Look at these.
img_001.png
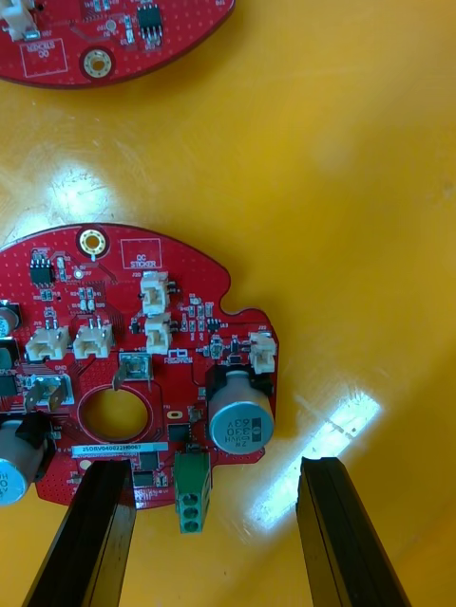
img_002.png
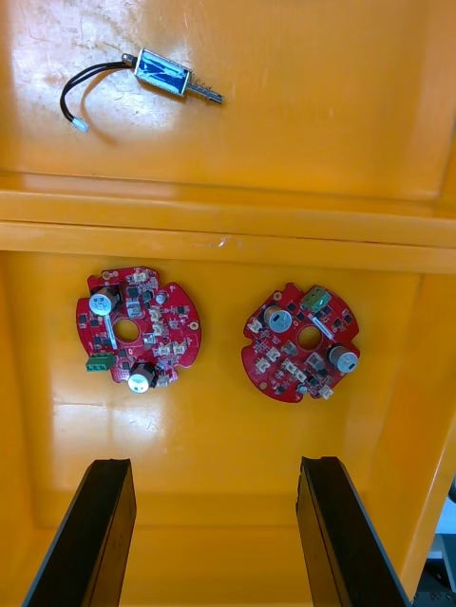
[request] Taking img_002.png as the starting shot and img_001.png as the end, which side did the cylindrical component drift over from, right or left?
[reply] Right
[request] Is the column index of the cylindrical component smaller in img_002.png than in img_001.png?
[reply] No
